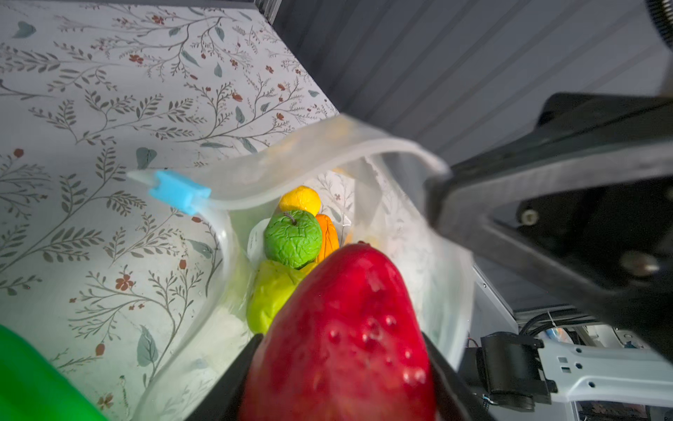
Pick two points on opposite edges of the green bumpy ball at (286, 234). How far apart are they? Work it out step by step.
True size ≈ 6.7 cm
Endpoints: (267, 227), (320, 248)
Size in pixels = sqrt((320 - 267)^2 + (248 - 227)^2) = 57 px
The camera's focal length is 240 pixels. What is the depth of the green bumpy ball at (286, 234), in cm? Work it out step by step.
Depth = focal length * true size / size in pixels = 240 * 6.7 / 57 = 28.2 cm
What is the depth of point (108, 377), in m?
0.19
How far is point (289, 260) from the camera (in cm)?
26.6
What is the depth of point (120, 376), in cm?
19.6
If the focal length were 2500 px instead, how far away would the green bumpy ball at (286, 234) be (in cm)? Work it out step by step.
Depth = focal length * true size / size in pixels = 2500 * 6.7 / 57 = 293.9 cm
